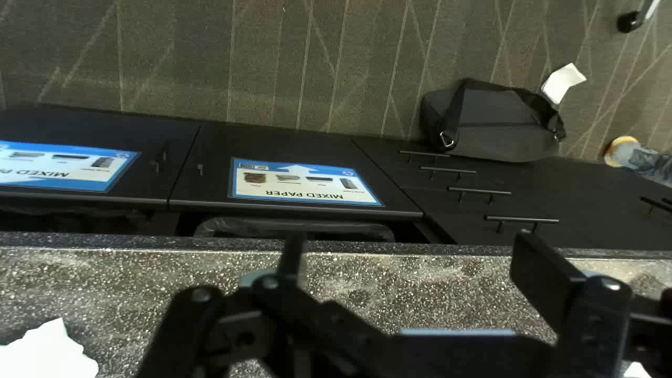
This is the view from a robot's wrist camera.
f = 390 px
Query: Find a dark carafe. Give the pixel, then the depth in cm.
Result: not in this picture
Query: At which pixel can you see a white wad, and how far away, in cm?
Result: (45, 352), 45 cm
